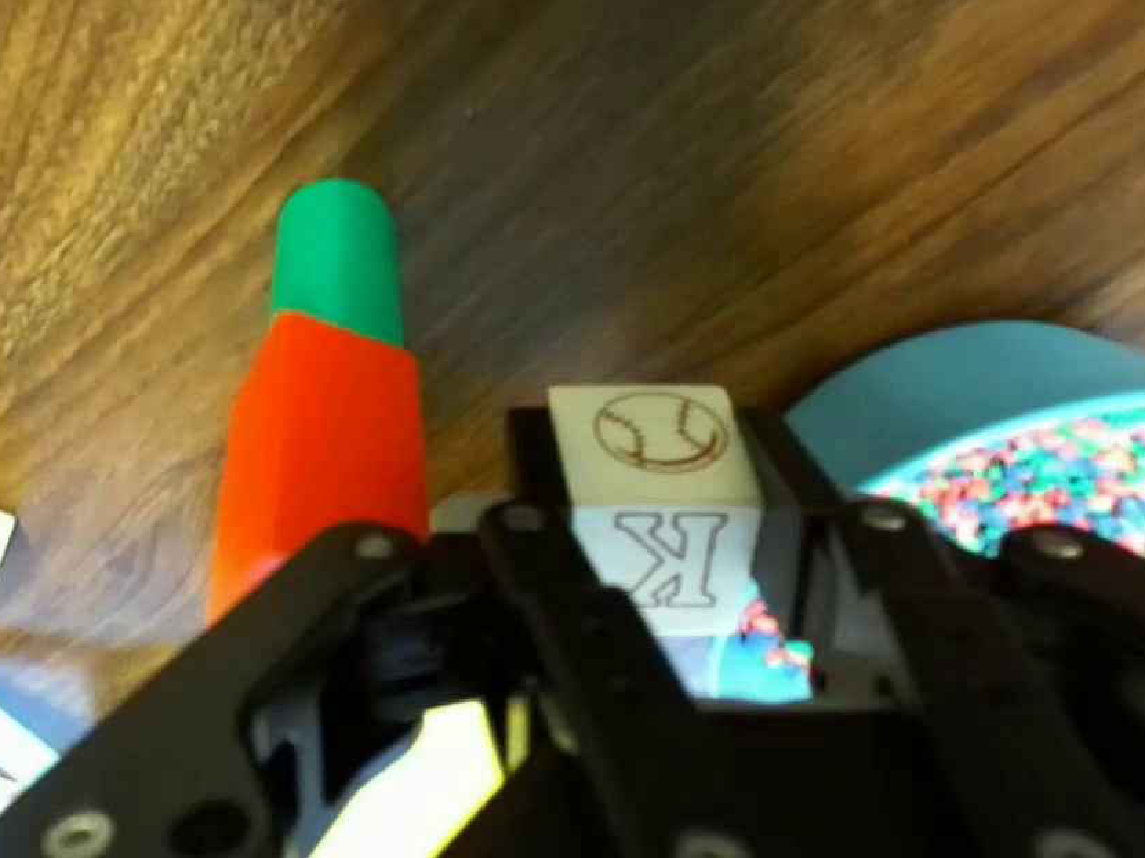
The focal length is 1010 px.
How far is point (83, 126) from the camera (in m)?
0.23
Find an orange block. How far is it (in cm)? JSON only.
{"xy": [322, 466], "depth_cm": 16.3}
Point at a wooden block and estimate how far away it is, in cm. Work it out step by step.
Position in the image: (660, 473)
Opposite edges: (642, 387), (690, 634)
Size in the image = sqrt((690 - 642)**2 + (634 - 387)**2) = 252 px
Actual size ~ 4.0 cm
Depth = focal length * actual size / size in the image = 1010 * 4.0 / 252 = 16.0 cm
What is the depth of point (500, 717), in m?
0.12
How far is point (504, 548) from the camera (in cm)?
11.9
